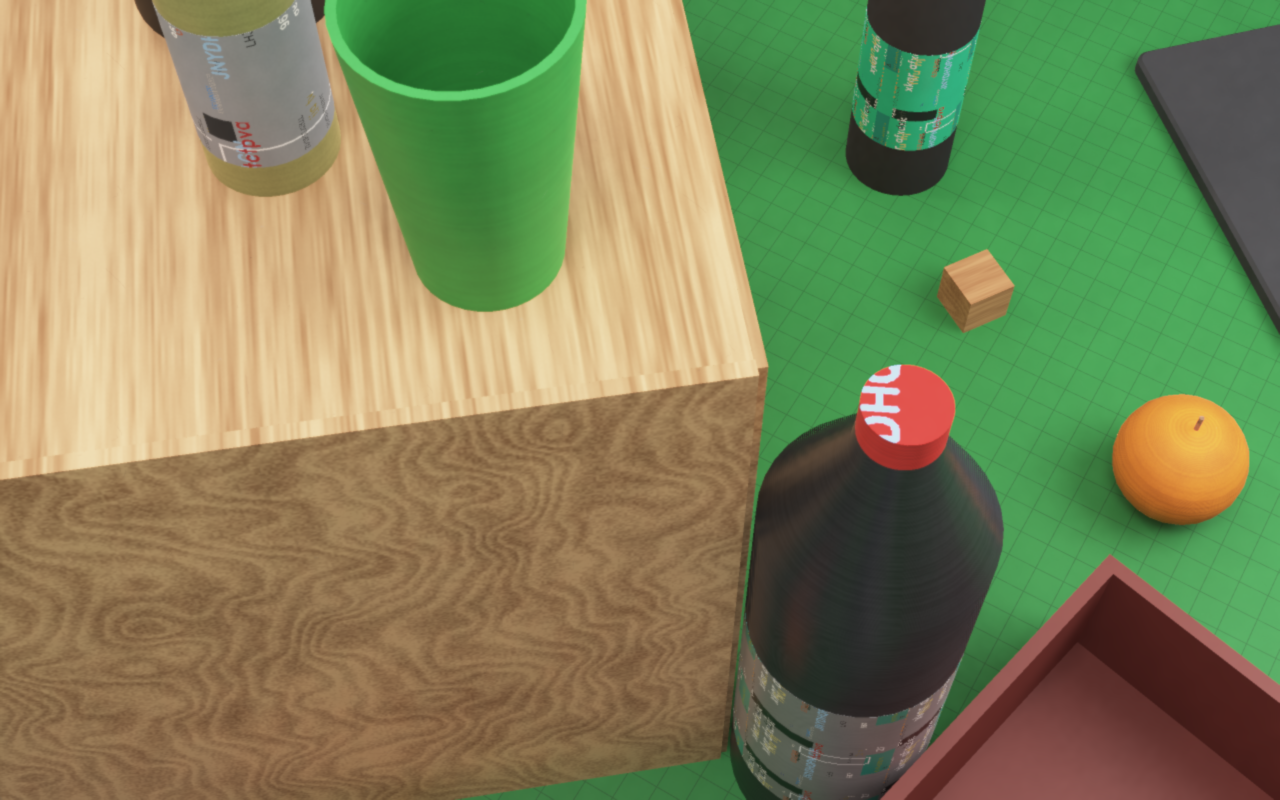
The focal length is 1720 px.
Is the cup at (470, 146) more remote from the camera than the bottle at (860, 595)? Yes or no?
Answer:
no
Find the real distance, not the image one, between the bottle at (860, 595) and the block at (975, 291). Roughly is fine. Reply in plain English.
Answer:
Estimated: 37 cm.
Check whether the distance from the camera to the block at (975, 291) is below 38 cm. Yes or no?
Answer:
no
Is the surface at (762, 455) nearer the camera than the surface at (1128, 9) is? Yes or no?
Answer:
yes
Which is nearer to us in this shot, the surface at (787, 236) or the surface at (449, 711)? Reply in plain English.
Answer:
The surface at (449, 711), by the look of it.
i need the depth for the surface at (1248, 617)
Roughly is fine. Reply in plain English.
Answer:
Approximately 84 cm.
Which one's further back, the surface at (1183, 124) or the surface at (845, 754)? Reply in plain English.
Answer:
The surface at (1183, 124), I'd say.
